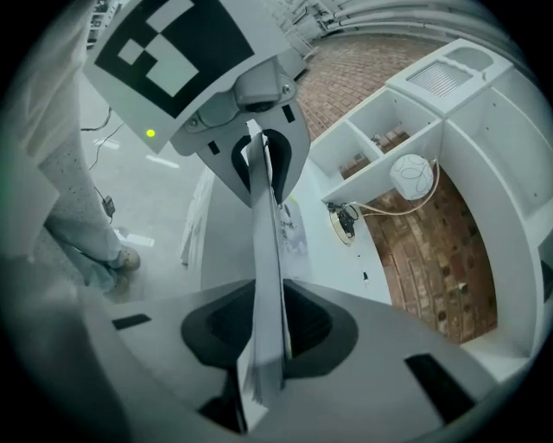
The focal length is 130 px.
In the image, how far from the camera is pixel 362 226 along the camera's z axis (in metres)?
0.501

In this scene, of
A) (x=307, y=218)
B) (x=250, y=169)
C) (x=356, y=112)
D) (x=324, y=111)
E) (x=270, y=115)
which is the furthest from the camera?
(x=324, y=111)

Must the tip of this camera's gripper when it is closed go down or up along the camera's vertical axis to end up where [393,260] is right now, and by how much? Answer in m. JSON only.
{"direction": "down", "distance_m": 0.133}

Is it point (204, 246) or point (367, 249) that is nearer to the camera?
point (204, 246)

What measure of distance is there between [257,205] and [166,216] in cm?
91.5

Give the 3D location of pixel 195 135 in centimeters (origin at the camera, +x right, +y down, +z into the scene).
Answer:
(-5.7, -5.9, 7.7)

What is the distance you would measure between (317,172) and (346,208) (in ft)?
0.741

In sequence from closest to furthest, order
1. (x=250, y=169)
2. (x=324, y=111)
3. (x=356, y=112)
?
(x=250, y=169) < (x=356, y=112) < (x=324, y=111)

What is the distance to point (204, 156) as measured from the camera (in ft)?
0.304

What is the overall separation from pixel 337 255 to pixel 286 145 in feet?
1.185

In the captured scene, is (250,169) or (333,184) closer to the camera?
(250,169)

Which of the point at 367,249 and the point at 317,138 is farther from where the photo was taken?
the point at 317,138

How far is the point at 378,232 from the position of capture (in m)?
0.506

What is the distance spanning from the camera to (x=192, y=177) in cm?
94.9

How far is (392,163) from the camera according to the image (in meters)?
0.306

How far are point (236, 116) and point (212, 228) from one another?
12.5 cm

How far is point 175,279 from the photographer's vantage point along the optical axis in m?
0.603

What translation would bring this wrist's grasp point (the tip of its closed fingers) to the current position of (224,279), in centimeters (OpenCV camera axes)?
(-4.9, 1.6, 2.4)

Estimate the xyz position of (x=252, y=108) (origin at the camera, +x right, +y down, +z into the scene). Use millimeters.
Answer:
(-13, -63, 62)

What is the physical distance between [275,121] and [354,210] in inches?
18.44

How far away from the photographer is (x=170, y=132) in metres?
0.053

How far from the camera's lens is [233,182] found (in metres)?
0.120

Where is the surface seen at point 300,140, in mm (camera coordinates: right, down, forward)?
(22, -66, 102)

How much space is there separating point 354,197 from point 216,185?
0.480 metres

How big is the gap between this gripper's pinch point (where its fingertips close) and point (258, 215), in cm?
5.9

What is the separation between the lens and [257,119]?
8.2 centimetres

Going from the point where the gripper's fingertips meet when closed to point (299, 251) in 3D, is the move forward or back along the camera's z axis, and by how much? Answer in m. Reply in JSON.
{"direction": "forward", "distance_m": 0.109}
